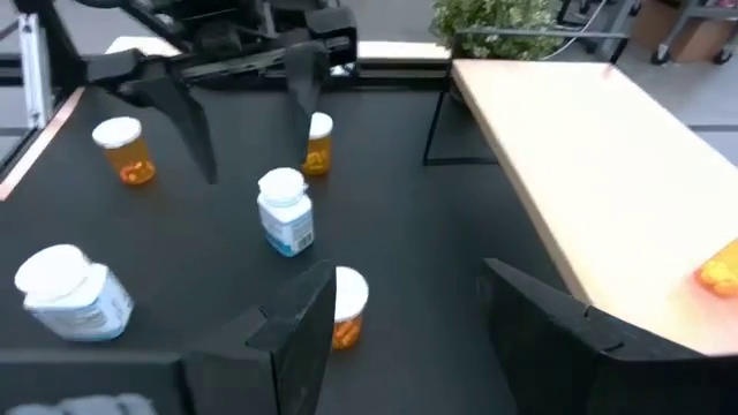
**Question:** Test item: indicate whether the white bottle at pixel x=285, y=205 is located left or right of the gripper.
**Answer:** left

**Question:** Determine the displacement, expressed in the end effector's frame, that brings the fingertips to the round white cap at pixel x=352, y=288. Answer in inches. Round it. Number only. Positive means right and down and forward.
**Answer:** (-1, 4, 6)

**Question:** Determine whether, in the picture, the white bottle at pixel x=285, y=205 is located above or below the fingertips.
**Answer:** Above.

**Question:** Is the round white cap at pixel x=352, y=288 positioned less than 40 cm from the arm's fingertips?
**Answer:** Yes.

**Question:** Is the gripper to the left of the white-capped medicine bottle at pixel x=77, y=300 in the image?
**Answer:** No.

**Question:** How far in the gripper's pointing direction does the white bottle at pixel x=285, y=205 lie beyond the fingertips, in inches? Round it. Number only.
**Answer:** 9

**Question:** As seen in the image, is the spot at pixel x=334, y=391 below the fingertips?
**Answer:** Yes.

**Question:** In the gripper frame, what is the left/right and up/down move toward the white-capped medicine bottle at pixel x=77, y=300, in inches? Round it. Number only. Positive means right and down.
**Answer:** (-9, 4)

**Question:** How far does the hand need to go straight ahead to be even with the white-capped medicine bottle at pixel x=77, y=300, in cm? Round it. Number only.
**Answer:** 14

